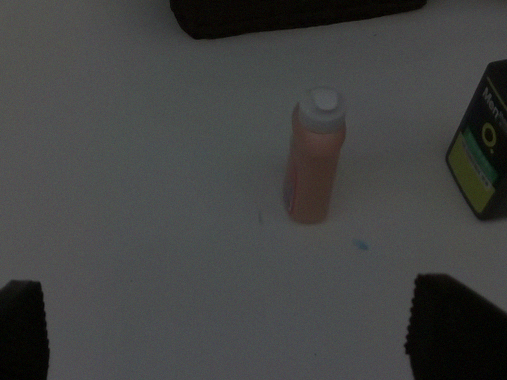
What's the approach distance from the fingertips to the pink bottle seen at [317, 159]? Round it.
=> Around 23 cm forward.
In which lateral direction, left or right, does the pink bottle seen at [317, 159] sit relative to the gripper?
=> My answer: right.
